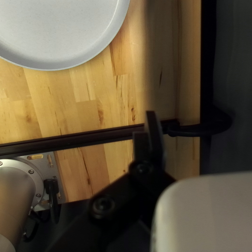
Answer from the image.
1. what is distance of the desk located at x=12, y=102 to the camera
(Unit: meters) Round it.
0.41 meters.
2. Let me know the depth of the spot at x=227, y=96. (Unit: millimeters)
489 millimeters.
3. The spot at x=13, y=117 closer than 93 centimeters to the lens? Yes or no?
Yes.
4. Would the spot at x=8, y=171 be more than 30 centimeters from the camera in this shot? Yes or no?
Yes.
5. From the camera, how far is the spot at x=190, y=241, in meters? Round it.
0.06 meters.
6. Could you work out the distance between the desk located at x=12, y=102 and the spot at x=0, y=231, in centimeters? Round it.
20 centimeters.
